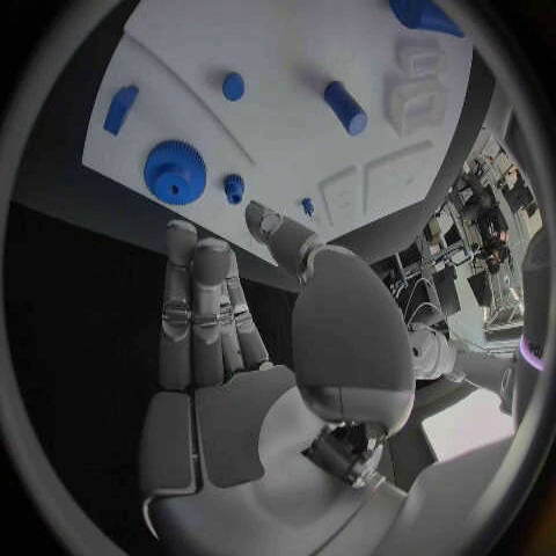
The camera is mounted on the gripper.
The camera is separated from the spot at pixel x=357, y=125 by 7.2 centimetres.
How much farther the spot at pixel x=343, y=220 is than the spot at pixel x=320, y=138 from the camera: 13.4 centimetres.
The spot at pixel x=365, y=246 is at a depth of 42.1 centimetres.
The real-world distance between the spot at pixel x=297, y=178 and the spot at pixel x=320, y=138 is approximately 5.2 centimetres.
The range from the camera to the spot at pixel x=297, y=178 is 17.0 centimetres.
